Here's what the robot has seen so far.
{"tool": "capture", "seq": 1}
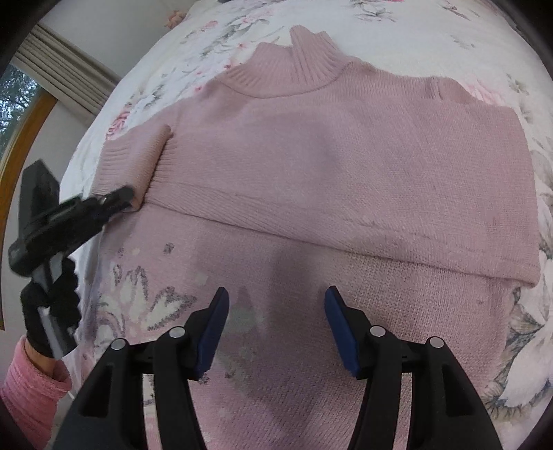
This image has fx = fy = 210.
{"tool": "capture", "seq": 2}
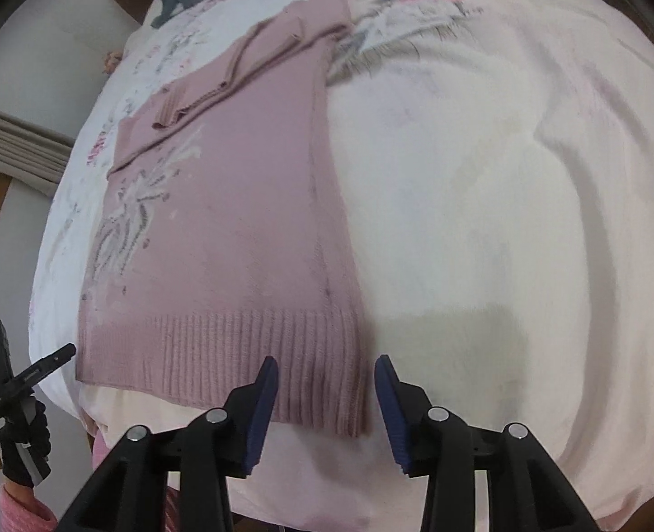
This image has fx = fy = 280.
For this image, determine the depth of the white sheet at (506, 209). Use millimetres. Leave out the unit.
128
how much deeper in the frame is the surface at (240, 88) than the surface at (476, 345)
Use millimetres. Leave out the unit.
157
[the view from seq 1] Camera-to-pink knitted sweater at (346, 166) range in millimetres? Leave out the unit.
142
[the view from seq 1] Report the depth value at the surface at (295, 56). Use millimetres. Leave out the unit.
201
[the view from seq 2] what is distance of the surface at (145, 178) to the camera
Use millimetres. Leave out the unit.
313
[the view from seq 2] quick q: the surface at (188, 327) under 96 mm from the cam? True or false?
false
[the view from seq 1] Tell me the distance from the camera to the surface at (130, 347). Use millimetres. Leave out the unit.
64
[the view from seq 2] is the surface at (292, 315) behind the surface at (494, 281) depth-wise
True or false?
true
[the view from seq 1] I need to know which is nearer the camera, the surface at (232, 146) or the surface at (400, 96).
surface at (400, 96)
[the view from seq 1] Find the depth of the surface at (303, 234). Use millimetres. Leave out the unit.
141
